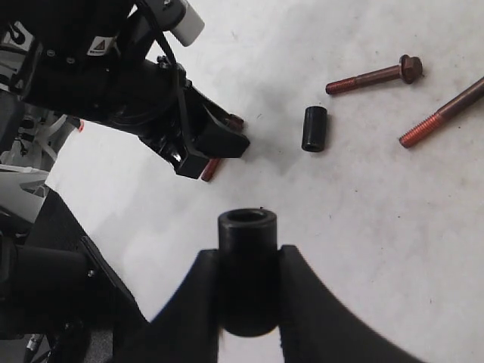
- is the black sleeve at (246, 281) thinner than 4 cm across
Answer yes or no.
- yes
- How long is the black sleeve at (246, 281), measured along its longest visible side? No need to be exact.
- ~4 cm
